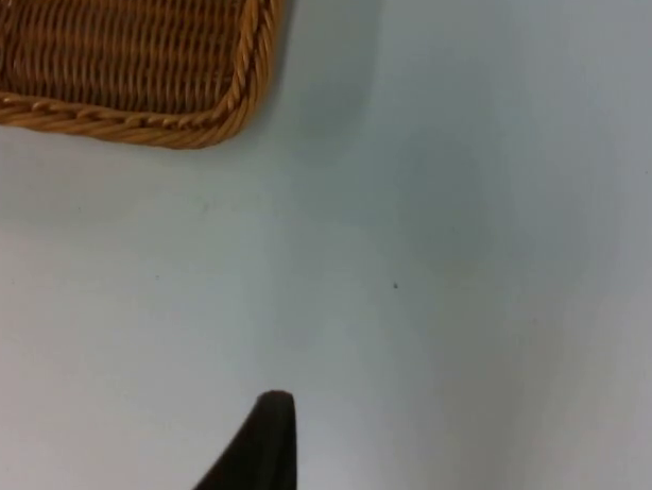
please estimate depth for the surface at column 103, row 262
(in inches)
13.9 inches
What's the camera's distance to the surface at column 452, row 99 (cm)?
36.4 centimeters
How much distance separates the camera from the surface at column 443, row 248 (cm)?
34.6 centimeters
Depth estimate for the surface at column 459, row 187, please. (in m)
0.353 meters
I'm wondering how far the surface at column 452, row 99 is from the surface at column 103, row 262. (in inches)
8.3 inches
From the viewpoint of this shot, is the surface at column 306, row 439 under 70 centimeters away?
yes
